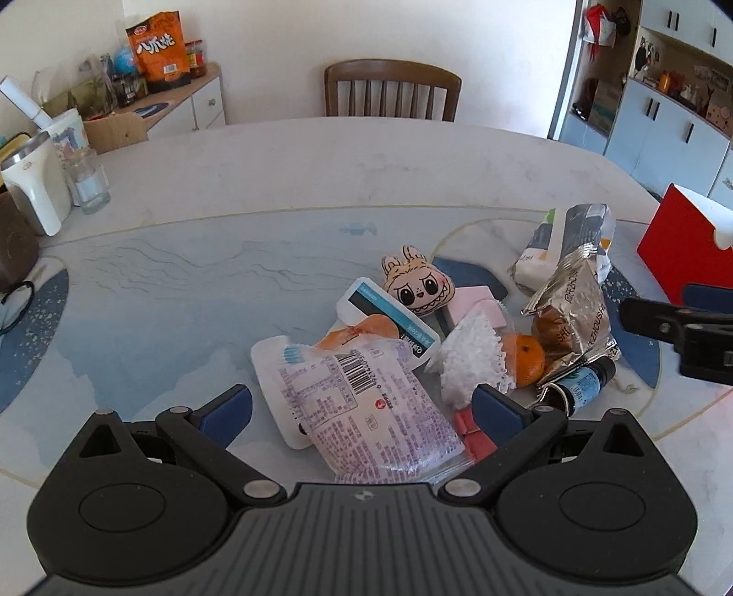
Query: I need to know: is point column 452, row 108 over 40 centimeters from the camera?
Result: Yes.
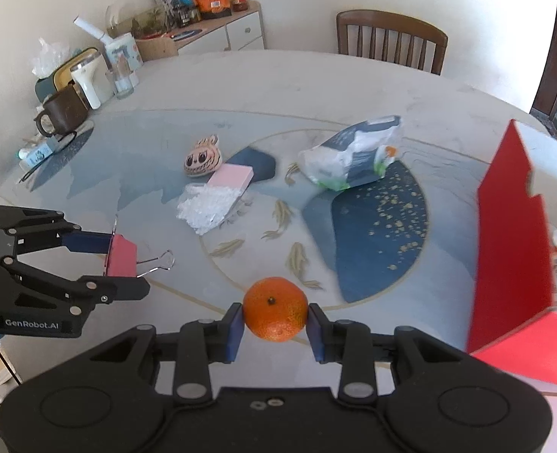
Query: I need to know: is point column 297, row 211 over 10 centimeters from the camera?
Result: Yes.
